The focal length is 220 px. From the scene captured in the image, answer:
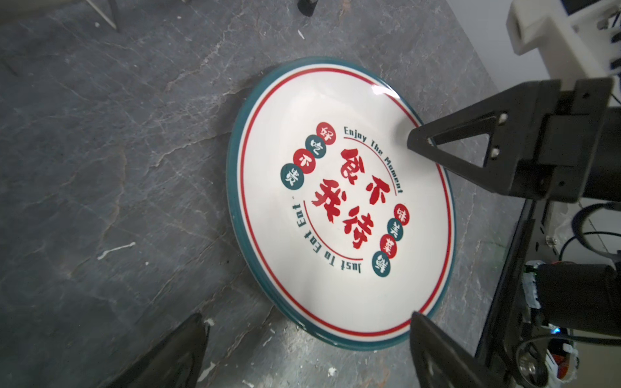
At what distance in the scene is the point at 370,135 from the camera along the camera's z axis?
0.203m

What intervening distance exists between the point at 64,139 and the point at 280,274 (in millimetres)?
127

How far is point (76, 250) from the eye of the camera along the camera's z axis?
4.01 inches

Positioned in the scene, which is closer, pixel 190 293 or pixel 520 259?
pixel 190 293

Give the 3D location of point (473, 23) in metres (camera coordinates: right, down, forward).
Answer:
(0.289, -0.282, 0.396)

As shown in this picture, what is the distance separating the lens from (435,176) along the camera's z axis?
21.8 cm

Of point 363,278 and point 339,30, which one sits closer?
point 363,278

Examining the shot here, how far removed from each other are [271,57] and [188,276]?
16.2 cm

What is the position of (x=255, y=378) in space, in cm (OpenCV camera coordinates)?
(-3.1, 9.7, 12.1)

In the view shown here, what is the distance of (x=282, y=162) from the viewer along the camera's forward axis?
15.4 centimetres

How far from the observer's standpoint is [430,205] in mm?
208

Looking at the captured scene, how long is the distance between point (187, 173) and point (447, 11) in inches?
18.13

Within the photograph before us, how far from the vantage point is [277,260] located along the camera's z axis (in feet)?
0.420

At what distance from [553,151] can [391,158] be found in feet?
0.337

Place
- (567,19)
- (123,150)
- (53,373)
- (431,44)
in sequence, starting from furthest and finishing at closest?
1. (431,44)
2. (567,19)
3. (123,150)
4. (53,373)

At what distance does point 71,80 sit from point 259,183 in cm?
11.0

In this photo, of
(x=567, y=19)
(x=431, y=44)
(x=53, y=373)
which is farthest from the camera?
(x=431, y=44)

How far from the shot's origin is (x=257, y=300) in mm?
132

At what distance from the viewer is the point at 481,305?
0.746 feet

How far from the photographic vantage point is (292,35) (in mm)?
197

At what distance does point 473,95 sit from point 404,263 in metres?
0.295

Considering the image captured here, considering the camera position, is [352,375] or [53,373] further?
[352,375]

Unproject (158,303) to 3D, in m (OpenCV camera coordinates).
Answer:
(-0.077, 0.052, 0.111)
